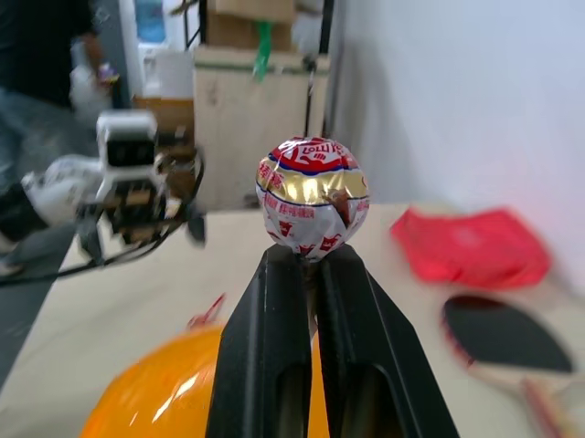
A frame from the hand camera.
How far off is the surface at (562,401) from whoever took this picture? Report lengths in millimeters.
384 mm
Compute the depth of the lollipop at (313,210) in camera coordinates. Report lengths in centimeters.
7.5 cm
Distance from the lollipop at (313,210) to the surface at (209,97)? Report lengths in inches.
39.8 in
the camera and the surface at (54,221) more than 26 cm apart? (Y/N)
Y
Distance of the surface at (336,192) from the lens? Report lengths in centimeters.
7.6 cm
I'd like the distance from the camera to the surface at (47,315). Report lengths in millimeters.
443 mm
